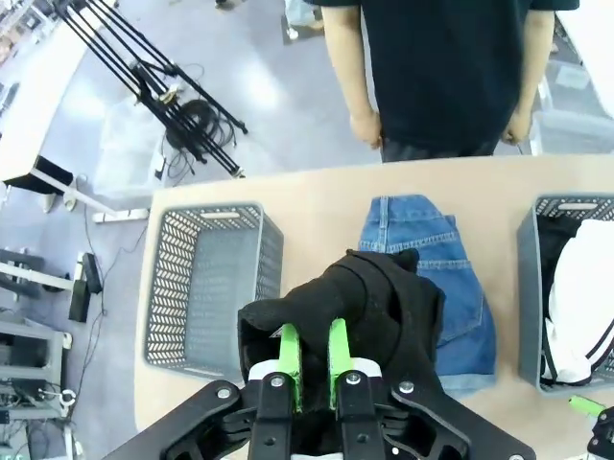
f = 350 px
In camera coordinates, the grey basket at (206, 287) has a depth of 0.70 m.
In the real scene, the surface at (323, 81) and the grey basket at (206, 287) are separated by 1.54 m, point to point.
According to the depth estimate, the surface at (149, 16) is 2.72 m from the camera.
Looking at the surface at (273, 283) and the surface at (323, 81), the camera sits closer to the surface at (273, 283).
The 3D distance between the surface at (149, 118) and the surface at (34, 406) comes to 2.13 m.
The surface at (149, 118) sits 2.05 m from the camera.
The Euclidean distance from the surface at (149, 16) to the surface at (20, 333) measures 3.01 m.
